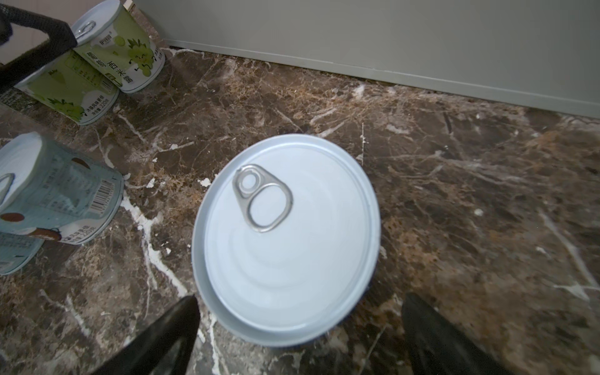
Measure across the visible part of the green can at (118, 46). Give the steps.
Actual span ≈ 6.7 cm
Edge pixels: (95, 67), (141, 28)
Span in pixels = √((141 - 95)² + (67 - 28)²) = 60 px
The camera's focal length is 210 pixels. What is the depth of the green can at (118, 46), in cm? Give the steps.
Distance = focal length × actual span / span in pixels = 210 × 6.7 / 60 = 23.4 cm
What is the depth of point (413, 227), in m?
0.124
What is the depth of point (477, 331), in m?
0.099
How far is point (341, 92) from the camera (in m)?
0.177
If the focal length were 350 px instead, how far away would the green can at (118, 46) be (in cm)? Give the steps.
Distance = focal length × actual span / span in pixels = 350 × 6.7 / 60 = 39.1 cm
